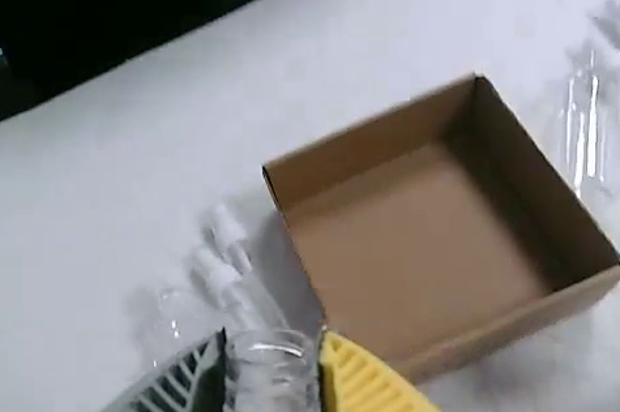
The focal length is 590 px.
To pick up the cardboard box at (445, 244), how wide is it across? 15.8 cm
